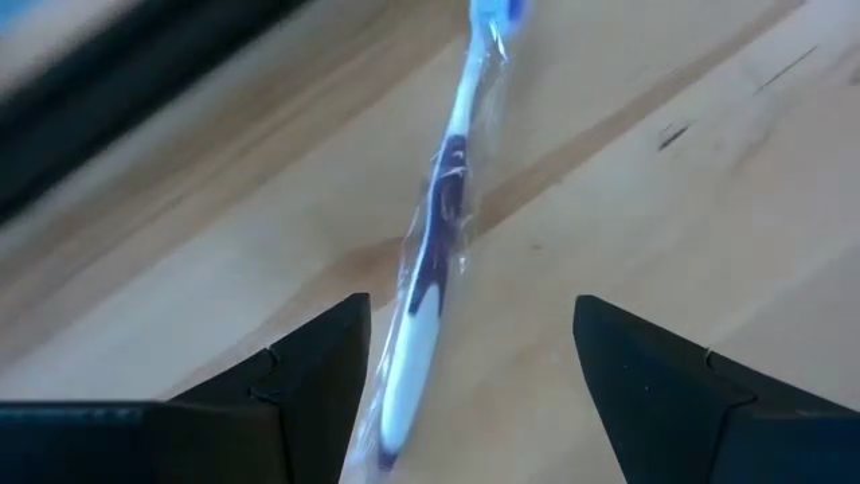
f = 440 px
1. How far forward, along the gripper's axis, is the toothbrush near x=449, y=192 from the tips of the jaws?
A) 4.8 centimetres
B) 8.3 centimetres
A
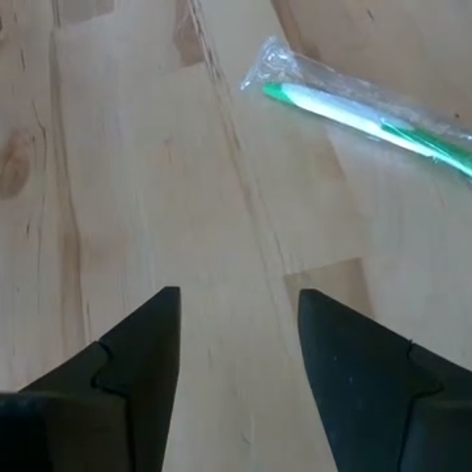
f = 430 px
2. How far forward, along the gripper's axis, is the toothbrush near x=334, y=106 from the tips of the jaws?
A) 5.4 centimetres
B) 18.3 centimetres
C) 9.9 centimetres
C
